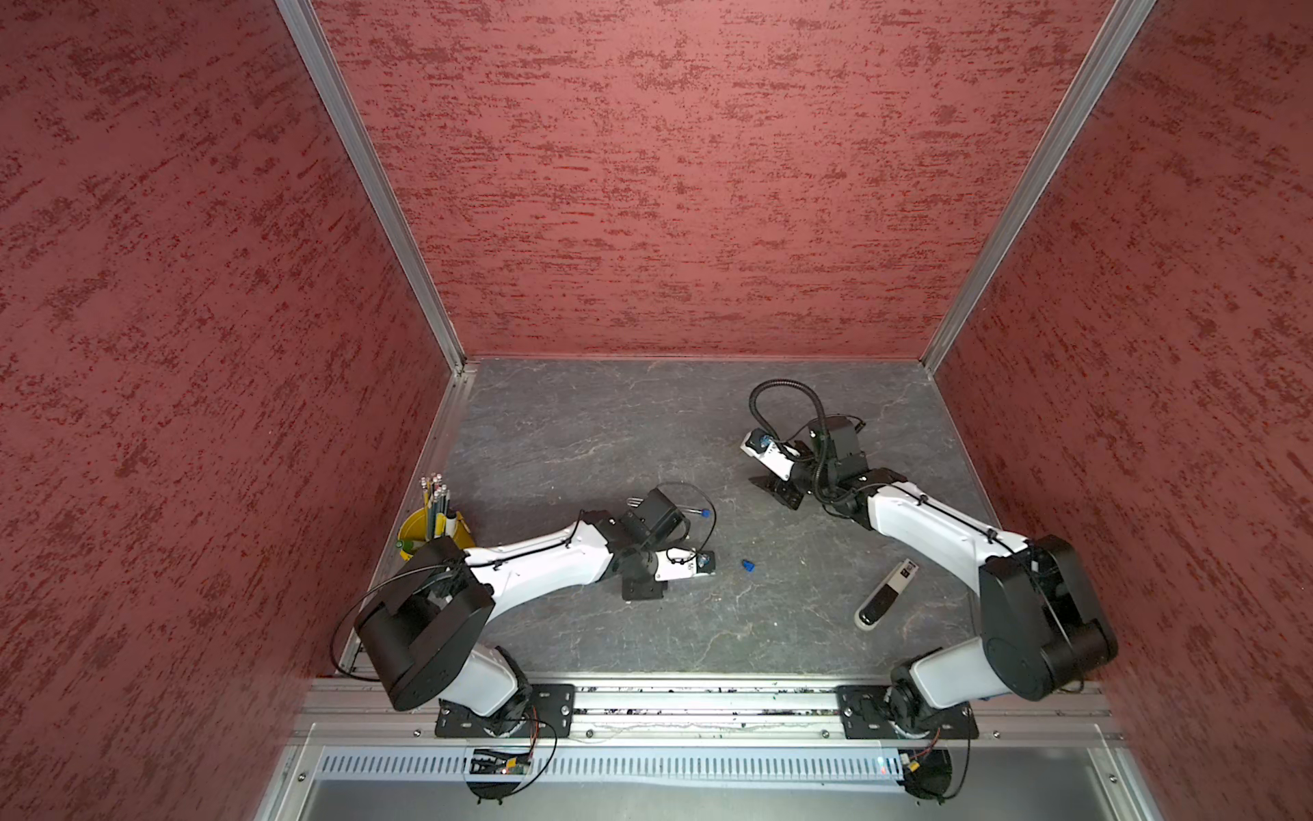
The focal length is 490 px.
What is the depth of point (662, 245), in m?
1.013
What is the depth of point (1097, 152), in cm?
79.6
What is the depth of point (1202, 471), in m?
0.631
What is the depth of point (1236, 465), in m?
0.594
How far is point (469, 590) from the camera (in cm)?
44.6
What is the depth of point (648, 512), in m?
0.697
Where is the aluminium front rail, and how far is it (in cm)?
(602, 711), 77.0 cm
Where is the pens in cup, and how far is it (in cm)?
(436, 494), 80.2 cm
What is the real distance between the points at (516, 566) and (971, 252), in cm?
106.9
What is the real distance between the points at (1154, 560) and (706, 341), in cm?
88.0
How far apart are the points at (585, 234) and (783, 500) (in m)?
0.643
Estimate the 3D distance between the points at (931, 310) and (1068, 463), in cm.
45.4
